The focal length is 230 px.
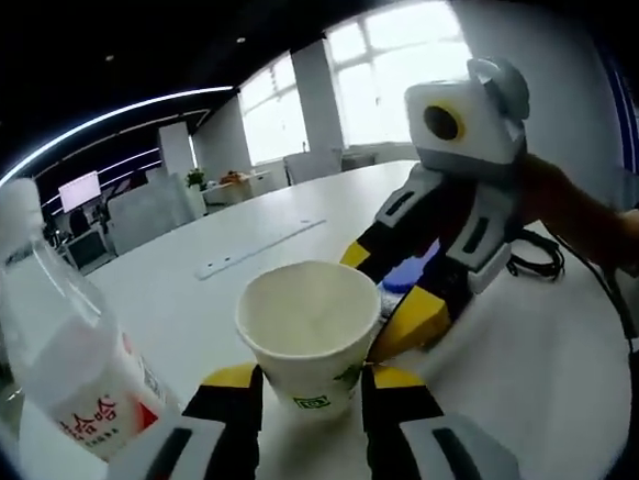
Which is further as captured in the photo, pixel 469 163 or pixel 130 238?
pixel 130 238

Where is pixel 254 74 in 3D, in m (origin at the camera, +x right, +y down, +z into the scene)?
(-1.202, -3.139, 3.445)

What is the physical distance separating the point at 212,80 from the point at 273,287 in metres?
5.003

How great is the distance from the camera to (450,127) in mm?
114

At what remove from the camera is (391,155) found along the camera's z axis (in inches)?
93.01

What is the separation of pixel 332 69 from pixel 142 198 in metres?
2.631

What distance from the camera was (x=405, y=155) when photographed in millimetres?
2237

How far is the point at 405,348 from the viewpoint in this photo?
4.31 inches

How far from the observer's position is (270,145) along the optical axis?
386.6 cm

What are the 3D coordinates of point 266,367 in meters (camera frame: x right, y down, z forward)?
(-0.023, 0.053, 0.086)

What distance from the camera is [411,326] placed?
0.109 metres

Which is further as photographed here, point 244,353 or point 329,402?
point 244,353

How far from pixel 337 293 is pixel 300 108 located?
3576mm

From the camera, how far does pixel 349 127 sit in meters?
2.640

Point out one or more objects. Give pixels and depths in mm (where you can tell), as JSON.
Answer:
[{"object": "white paper cup", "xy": [307, 330], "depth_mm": 126}, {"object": "white bench", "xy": [246, 277]}]

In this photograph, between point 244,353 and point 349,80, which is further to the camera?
point 349,80

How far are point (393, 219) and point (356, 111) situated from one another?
110.30 inches

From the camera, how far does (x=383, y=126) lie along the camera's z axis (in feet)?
7.599
